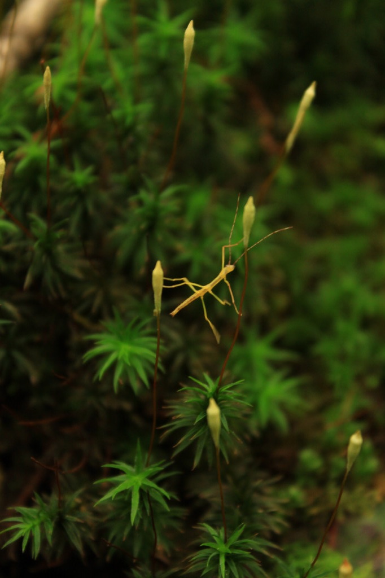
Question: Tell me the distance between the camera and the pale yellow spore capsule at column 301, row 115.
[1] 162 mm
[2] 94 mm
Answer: 2

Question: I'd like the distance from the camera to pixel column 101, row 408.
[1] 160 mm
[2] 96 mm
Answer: 2

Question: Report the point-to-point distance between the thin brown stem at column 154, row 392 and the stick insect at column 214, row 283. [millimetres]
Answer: 16 mm

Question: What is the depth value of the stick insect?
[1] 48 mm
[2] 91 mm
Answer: 2

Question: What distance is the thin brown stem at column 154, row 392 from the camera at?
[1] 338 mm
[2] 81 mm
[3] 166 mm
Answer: 2

